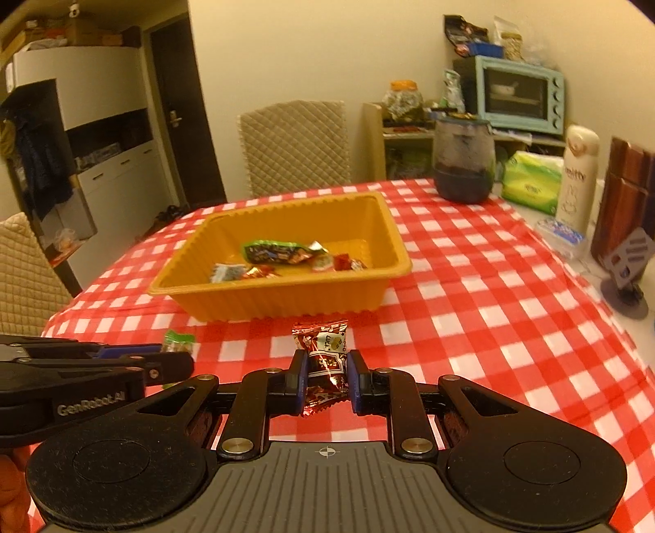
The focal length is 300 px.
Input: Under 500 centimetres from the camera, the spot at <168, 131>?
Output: Yep
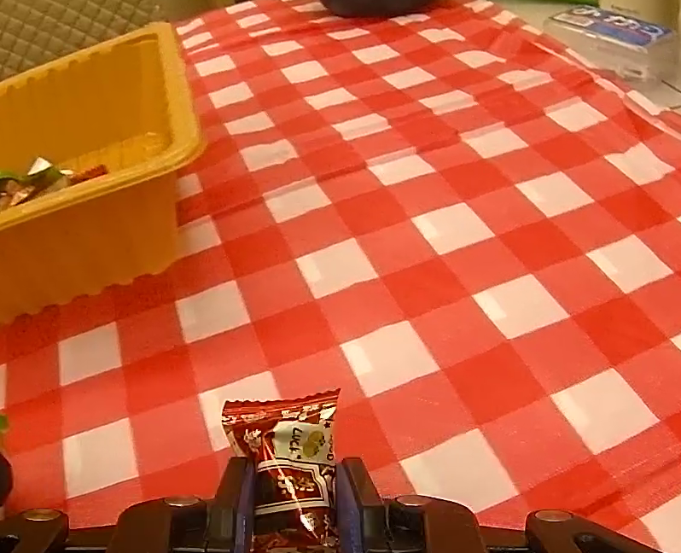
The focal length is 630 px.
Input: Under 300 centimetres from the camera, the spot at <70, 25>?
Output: Yep
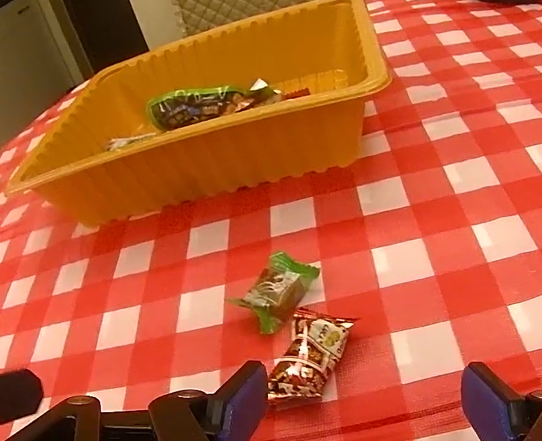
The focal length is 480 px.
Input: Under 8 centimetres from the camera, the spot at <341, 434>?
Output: Nope
